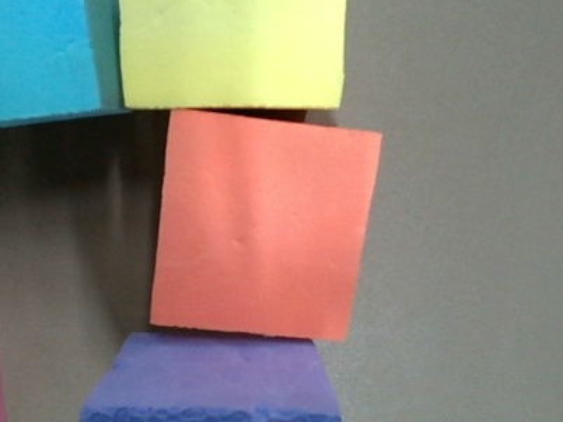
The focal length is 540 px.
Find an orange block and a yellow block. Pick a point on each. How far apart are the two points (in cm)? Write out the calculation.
Orange block: at (266, 198), depth ≈ 14.8 cm
Yellow block: at (233, 11), depth ≈ 13.8 cm
Gap across the image ≈ 4.7 cm
Depth gap = 14.8 - 13.8 = 1.0 cm
Straight-line distance = √(gap across the image² + depth gap²) = √(4.7² + 1.0²) = 4.8 cm
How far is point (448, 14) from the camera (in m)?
0.20
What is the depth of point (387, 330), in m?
0.23
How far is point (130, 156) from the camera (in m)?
0.20
